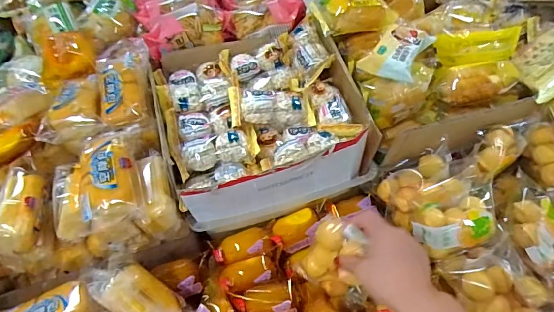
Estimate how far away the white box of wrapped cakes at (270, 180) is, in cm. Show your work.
Opposite edges: (180, 193), (374, 153)
Physical size ≈ 31.5 cm
Size in the image = √((374 - 180)² + (193 - 153)²) = 198 px
Focal length ≈ 380 px
Distance from the camera = focal length · physical size / size in the image = 380 · 31.5 / 198 = 60.5 cm
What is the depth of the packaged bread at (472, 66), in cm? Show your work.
Opposite edges: (435, 73), (518, 73)
Physical size ≈ 12.7 cm
Size in the image = 518 - 435 = 83 px
Distance from the camera = focal length · physical size / size in the image = 380 · 12.7 / 83 = 58.1 cm
